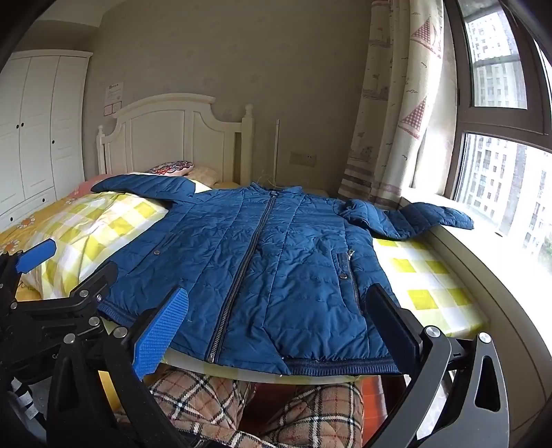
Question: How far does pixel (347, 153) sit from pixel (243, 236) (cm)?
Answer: Approx. 117.0 centimetres.

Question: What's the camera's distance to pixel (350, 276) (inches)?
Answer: Approx. 13.4 inches.

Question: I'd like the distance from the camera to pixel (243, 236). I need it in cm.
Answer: Approx. 43.2 centimetres.

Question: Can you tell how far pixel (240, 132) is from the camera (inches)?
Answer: Approx. 51.3 inches.

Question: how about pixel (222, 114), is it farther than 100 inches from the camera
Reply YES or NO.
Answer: NO.

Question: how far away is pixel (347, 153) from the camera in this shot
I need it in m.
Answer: Approx. 1.329 metres.

